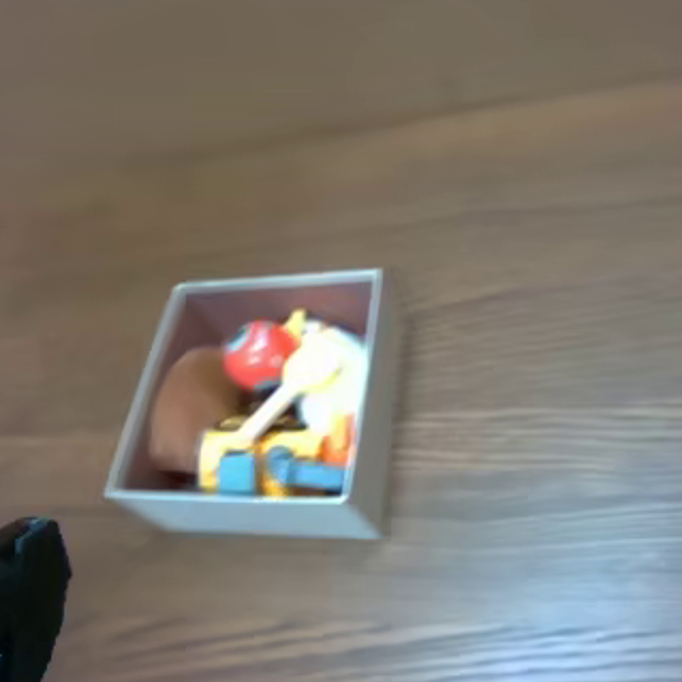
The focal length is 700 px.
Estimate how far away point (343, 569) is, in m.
0.527
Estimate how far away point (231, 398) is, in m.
0.566
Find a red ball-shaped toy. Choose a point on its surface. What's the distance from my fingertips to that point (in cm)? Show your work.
Where the fingertips would meet: pixel (383, 560), depth ≈ 9.5 cm
Red ball-shaped toy: pixel (259, 349), depth ≈ 55.5 cm
Forward = object depth − fingertip depth = 55.5 − 9.5 = 46.0 cm
Right of the fingertips ≈ -10.0 cm
Down from the fingertips ≈ 0.1 cm
Total distance = √(forward² + right² + down²) = √(46.0² + (-10.0)² + 0.1²) = 47.1 cm
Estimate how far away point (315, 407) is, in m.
0.540
